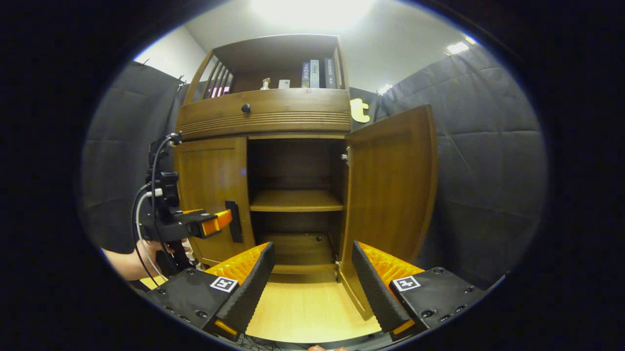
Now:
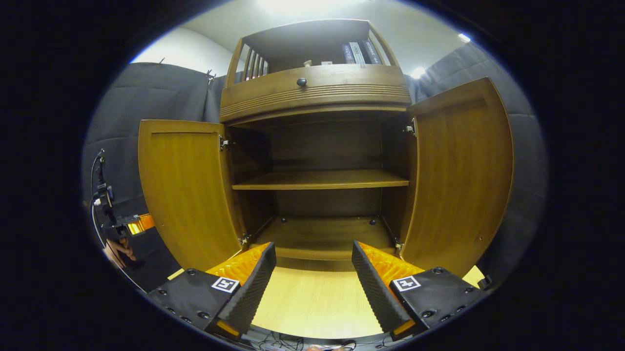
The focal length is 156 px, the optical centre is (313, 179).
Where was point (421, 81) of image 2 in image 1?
[383, 99]
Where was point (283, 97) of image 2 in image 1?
[229, 122]
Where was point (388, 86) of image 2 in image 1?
[330, 112]
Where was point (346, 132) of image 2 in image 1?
[294, 152]
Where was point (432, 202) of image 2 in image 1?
[360, 228]
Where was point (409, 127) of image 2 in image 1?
[344, 156]
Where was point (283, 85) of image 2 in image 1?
[231, 110]
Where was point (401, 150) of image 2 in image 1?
[340, 174]
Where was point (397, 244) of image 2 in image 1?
[336, 261]
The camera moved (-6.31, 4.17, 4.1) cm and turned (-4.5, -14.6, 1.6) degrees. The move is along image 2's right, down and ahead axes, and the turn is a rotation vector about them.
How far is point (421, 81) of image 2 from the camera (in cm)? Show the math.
In image 1: (383, 99)
Lens distortion: too large to triangulate
Depth by eye ≈ 83.9 cm
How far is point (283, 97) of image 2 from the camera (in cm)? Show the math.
In image 1: (229, 122)
Lens distortion: too large to triangulate
Depth by eye ≈ 35.2 cm
